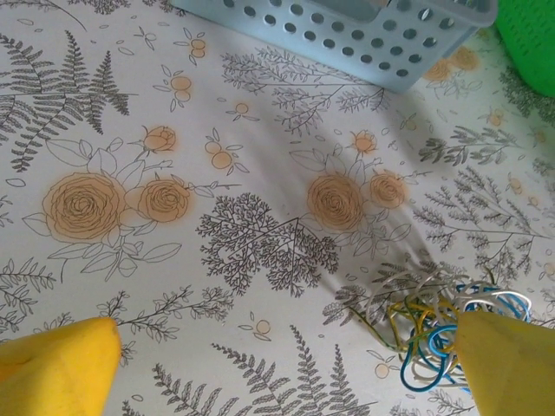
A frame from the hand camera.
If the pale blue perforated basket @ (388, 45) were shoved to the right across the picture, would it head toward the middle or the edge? The edge.
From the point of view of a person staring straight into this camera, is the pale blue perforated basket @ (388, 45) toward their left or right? Left.
